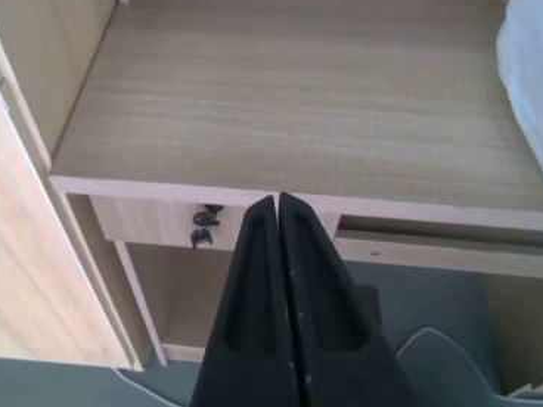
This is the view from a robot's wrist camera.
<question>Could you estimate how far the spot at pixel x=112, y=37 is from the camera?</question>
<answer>642 millimetres</answer>
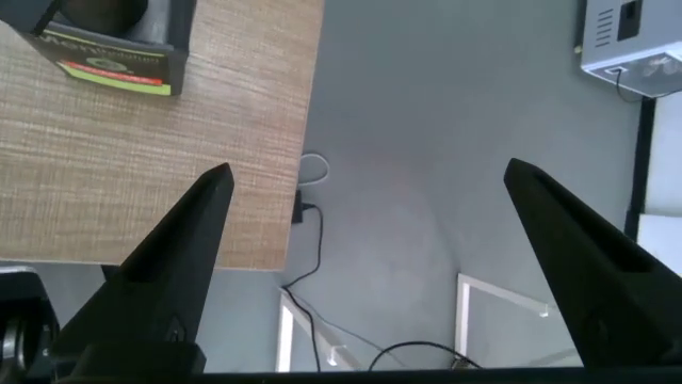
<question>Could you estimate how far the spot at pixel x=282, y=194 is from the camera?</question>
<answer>270 millimetres</answer>
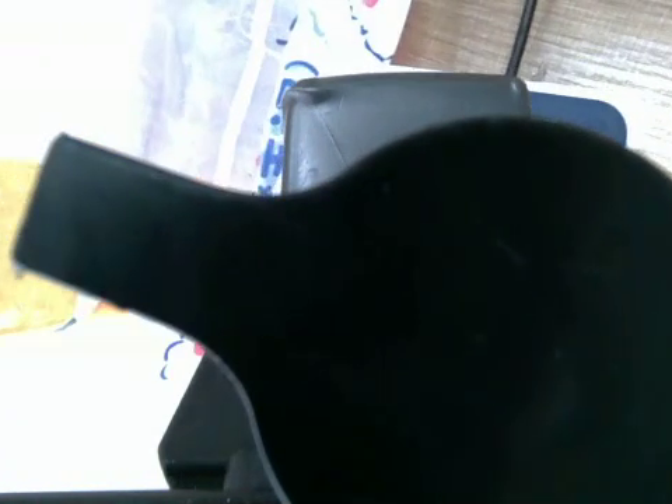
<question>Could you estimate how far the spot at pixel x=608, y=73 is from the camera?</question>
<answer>195 millimetres</answer>
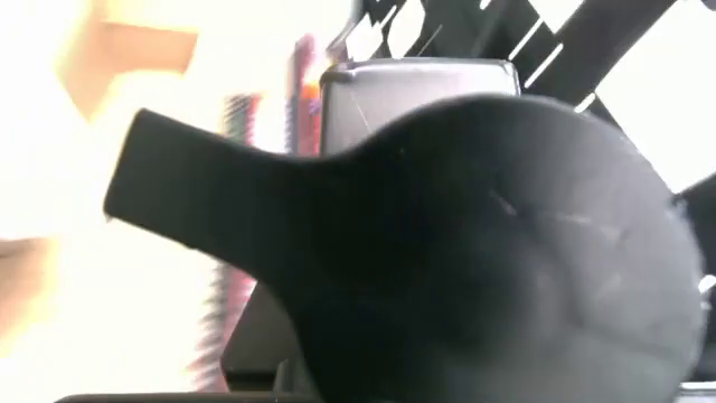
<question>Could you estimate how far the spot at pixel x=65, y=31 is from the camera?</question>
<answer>721 millimetres</answer>
